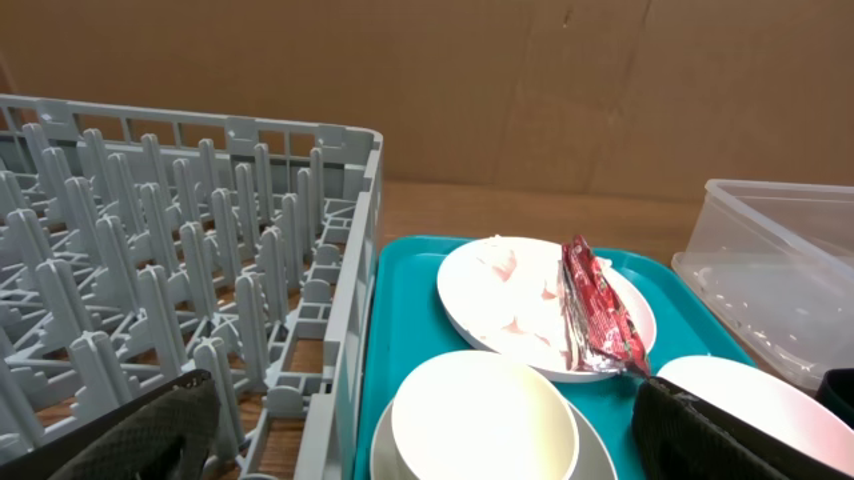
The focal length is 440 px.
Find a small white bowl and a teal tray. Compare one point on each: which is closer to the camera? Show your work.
Small white bowl: pixel (485, 426), depth ≈ 18.2 cm
Teal tray: pixel (414, 335), depth ≈ 34.6 cm
Compare the depths: 18.2 < 34.6
Closer: small white bowl
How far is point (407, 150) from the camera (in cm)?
59.6
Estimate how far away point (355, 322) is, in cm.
23.8
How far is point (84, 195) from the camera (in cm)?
33.4
